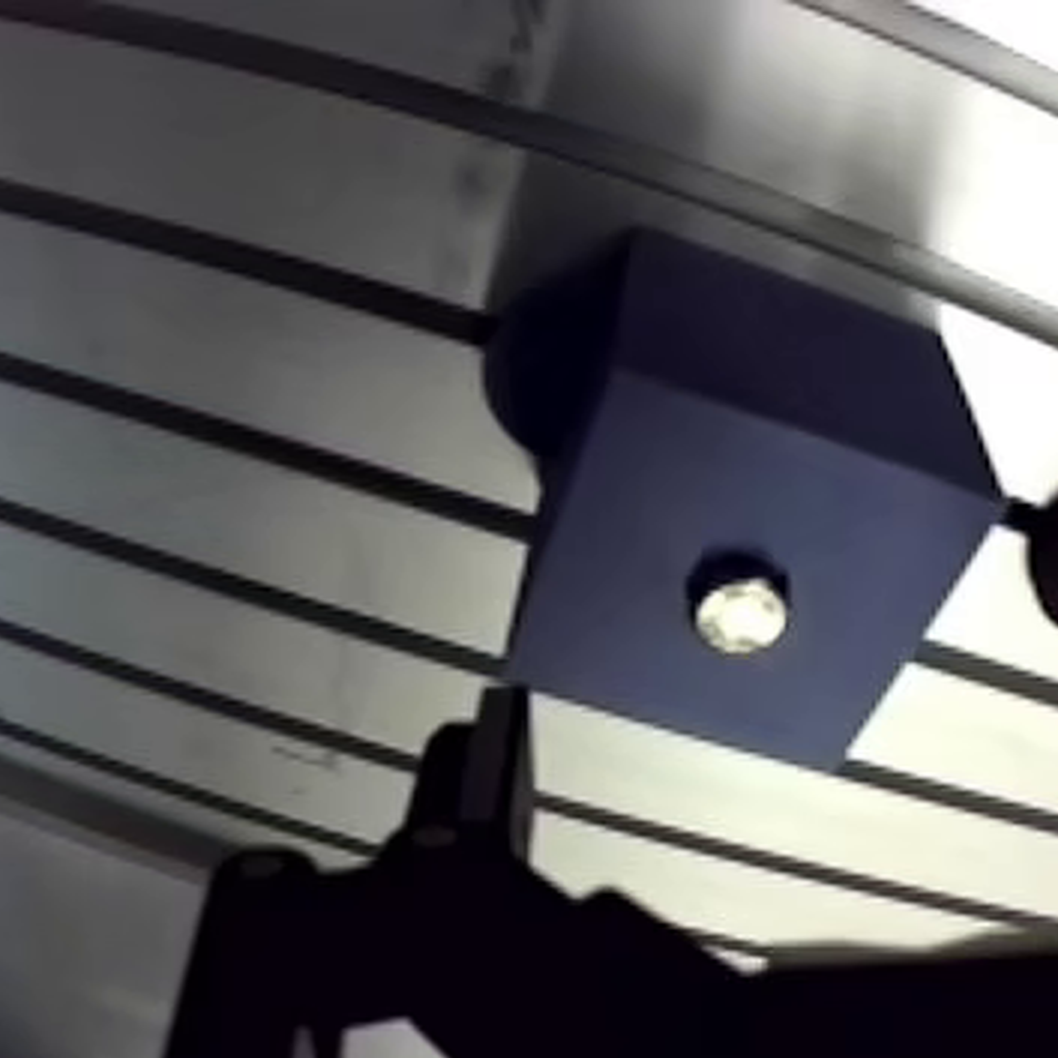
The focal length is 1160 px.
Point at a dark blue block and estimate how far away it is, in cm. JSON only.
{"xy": [753, 409], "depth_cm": 19.3}
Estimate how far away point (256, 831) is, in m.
0.383
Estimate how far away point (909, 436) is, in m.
0.205
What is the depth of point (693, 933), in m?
0.398
